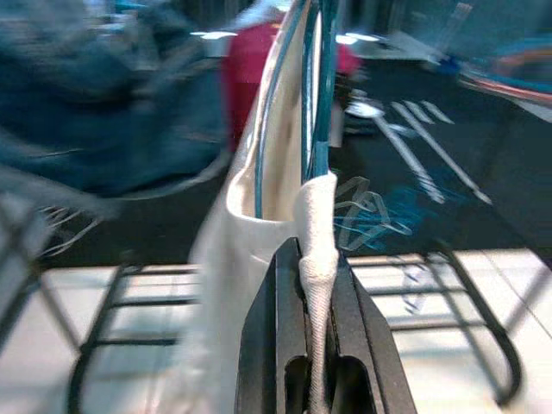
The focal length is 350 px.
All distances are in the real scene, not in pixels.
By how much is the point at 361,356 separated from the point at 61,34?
0.409 m

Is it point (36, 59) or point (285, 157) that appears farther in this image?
point (36, 59)

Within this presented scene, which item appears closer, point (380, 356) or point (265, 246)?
point (380, 356)

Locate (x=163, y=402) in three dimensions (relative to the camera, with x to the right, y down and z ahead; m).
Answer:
(-0.250, 0.449, 0.782)

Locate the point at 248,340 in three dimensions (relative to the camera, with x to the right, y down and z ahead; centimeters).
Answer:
(-0.5, 2.8, 7.1)

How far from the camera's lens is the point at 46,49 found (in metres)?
0.342

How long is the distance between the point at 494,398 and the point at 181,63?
0.975 metres

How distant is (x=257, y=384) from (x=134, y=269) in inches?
41.97

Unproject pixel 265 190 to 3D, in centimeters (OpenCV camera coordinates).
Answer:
(-0.4, -0.6, 15.9)

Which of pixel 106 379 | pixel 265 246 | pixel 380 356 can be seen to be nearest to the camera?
pixel 380 356

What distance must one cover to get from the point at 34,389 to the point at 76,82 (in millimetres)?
785

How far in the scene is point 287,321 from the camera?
7.1cm

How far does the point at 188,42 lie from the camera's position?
1.553 feet

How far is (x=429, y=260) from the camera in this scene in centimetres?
113.7

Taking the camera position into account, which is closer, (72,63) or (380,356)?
(380,356)

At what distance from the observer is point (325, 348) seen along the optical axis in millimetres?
70

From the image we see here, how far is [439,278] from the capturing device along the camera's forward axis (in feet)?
3.577

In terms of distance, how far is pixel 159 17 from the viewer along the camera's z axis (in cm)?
42.9

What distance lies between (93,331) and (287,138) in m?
0.873

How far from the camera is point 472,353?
2.955 ft

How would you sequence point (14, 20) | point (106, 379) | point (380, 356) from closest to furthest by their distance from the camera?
point (380, 356), point (14, 20), point (106, 379)

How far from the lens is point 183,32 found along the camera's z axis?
0.465 meters
